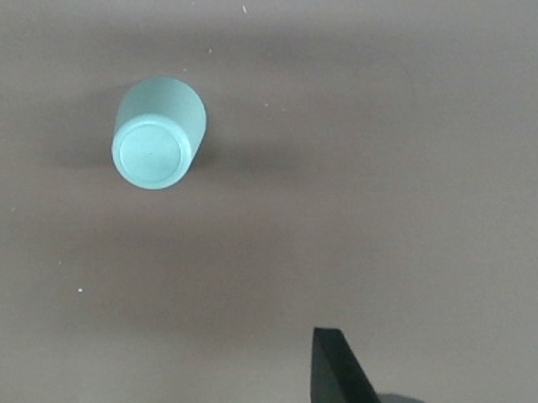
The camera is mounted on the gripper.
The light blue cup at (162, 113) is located 24 cm from the end effector's fingertips.
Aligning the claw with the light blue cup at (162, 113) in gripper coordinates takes 1 cm to the left and 5 cm up.
